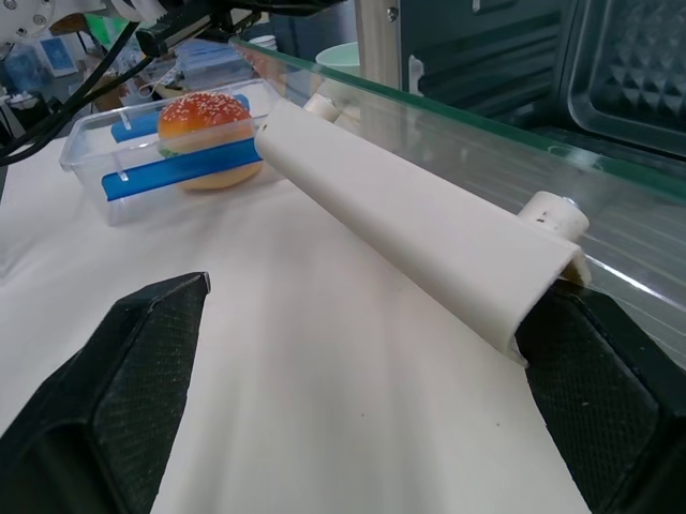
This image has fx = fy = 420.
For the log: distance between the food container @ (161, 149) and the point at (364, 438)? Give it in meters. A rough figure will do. about 0.28 m
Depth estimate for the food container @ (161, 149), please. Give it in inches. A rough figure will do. about 14 in
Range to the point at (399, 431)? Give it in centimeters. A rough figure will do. about 19 cm
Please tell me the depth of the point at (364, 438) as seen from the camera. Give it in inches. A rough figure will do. about 7 in
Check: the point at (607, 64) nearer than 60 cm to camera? yes
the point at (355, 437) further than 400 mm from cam no
